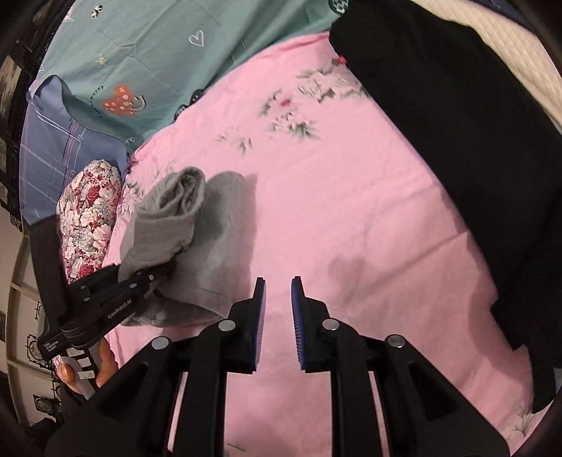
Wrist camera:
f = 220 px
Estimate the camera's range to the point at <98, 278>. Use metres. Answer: 0.167 metres
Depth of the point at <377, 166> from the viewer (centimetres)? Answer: 20.6 centimetres
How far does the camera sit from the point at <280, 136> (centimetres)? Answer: 30.7 centimetres
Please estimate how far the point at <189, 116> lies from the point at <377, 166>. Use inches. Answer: 20.0 inches
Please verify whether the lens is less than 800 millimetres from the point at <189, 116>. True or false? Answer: True
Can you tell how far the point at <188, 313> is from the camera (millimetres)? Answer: 205 millimetres
